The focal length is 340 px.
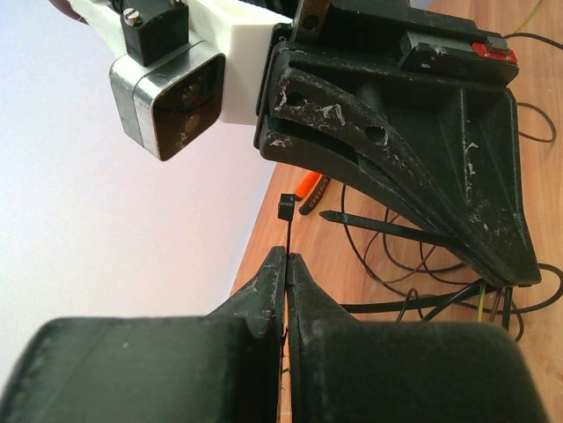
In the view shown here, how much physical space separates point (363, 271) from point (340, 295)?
36 mm

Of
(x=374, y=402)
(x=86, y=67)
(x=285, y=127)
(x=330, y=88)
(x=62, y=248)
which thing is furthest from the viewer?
(x=86, y=67)

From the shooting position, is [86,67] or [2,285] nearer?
[2,285]

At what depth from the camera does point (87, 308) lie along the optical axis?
0.512 m

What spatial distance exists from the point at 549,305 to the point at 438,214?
0.119 meters

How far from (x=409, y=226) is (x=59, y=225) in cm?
51.0

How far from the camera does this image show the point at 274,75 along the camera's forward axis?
0.414ft

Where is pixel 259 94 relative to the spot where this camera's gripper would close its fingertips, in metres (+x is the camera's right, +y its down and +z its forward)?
(-0.012, -0.072, 0.004)

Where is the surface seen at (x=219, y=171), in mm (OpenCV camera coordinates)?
(-135, -86, 688)

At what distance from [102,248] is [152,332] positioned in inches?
23.09

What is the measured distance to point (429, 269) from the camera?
0.274 meters

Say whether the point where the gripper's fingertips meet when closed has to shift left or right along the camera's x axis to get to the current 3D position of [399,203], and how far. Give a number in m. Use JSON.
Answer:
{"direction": "right", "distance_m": 0.048}

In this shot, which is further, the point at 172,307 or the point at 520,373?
the point at 172,307

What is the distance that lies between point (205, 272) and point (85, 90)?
0.386 metres

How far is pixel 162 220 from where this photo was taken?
0.605 metres

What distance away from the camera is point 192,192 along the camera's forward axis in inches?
25.48

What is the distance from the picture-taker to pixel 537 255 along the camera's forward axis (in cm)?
21.0

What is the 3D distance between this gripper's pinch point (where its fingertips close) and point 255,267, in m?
0.431

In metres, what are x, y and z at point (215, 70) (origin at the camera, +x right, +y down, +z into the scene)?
(-0.029, -0.059, 0.141)

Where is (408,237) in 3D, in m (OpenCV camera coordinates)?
(0.049, 0.009, 0.140)

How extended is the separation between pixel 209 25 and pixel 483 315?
8.94 inches

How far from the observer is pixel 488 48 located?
135mm

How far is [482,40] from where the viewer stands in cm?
13.7

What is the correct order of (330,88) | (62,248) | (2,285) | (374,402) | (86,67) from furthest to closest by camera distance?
(86,67) → (62,248) → (2,285) → (330,88) → (374,402)

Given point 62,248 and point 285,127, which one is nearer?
point 285,127

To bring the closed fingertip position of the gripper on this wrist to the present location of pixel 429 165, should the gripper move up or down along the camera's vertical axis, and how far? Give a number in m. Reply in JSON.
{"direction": "up", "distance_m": 0.038}

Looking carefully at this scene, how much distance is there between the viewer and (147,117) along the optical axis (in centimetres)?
12.8
